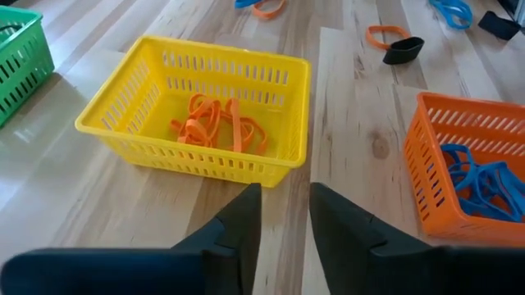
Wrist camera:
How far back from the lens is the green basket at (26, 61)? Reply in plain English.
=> Looks like 0.239 meters.
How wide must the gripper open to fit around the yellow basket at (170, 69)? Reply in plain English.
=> roughly 0.150 meters
